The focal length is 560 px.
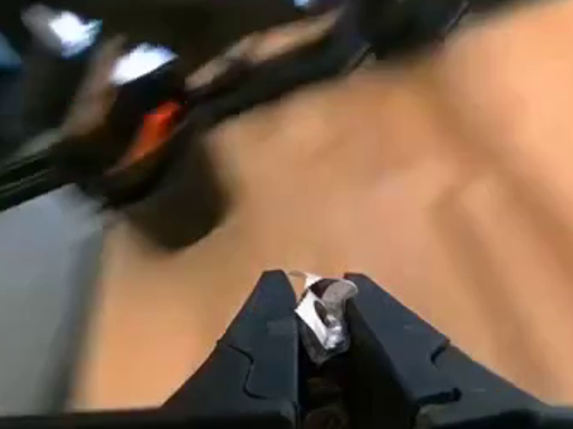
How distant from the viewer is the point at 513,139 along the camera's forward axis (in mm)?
466

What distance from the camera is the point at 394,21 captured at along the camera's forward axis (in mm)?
579

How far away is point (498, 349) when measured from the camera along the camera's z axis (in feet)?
1.151

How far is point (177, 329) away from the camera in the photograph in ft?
1.489

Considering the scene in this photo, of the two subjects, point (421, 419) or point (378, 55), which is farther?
point (378, 55)

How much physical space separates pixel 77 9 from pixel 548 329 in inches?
12.50

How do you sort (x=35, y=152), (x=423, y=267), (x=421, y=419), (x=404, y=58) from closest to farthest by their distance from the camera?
1. (x=421, y=419)
2. (x=423, y=267)
3. (x=404, y=58)
4. (x=35, y=152)

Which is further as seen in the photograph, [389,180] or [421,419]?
[389,180]

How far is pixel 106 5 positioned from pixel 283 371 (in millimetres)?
161

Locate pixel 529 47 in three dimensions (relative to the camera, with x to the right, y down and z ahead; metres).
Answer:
(0.237, -0.164, 0.541)

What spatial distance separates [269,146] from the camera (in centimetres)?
58.0

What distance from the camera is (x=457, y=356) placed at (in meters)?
0.071

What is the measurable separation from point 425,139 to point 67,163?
319 millimetres

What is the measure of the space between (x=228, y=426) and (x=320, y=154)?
1.680ft

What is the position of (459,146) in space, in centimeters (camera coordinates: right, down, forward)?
(15.0, -6.0, 48.3)

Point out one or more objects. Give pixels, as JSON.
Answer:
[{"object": "small silvery wrapped candy", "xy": [324, 315]}]

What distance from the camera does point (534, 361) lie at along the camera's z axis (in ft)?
1.108

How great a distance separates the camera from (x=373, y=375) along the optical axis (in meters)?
0.072
